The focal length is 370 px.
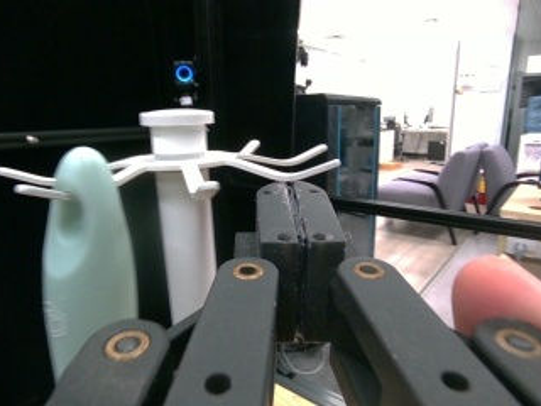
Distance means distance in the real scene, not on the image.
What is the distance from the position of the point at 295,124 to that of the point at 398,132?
3.445 m

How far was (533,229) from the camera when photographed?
2.997ft

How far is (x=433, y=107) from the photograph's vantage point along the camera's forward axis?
165.30 inches

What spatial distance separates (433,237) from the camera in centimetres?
323.4

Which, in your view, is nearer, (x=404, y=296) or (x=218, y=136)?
(x=404, y=296)

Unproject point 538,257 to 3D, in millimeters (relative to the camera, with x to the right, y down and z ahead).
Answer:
(896, 184, 1232)

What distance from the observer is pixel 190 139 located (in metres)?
0.129

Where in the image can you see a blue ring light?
(185, 73)

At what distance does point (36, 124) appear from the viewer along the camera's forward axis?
3.284ft

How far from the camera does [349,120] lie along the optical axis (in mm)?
1595

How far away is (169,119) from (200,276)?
0.057 meters

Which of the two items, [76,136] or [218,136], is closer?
[76,136]

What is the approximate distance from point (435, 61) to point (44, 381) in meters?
4.429

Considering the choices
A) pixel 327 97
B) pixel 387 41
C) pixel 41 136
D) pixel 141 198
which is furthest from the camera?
pixel 387 41

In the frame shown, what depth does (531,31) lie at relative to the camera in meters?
3.981

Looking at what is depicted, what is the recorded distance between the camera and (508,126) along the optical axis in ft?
12.975

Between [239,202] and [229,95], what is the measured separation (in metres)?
0.426

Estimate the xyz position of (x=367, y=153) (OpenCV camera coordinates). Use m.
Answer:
(0.483, -0.249, 1.838)
